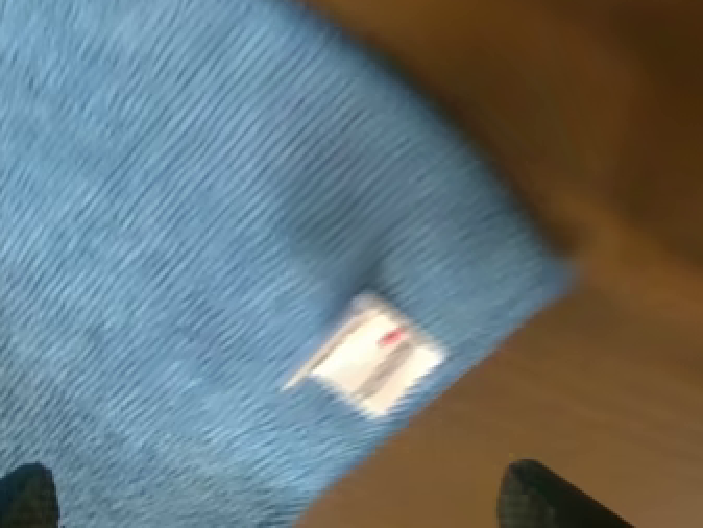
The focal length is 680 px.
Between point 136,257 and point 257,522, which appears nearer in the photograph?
point 136,257

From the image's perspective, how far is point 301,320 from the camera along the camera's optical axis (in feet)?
0.484

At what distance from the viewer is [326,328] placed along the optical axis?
0.148 m

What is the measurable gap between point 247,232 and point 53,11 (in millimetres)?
58

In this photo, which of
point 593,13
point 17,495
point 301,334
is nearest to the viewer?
point 17,495

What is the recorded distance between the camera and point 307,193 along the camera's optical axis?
0.450 ft

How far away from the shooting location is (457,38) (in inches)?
5.03

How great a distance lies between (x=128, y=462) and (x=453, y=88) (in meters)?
0.115

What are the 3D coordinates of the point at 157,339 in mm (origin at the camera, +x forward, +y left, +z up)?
(150, 44, -17)

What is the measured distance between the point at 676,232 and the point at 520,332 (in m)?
0.035

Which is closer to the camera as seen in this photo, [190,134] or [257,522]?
[190,134]

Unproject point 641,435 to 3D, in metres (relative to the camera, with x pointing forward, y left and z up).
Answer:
(0.154, -0.062, -0.037)

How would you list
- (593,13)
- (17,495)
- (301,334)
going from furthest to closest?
(301,334), (593,13), (17,495)

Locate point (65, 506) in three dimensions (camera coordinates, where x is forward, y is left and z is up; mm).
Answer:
(167, 74, -63)

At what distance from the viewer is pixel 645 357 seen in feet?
0.485

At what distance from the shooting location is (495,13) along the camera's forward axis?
0.126 m

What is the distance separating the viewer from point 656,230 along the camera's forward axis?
0.139 m

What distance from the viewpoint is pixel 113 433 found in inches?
6.25

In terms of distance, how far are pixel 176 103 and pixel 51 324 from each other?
60mm

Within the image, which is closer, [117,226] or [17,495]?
[17,495]

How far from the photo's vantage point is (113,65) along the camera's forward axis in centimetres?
13.0
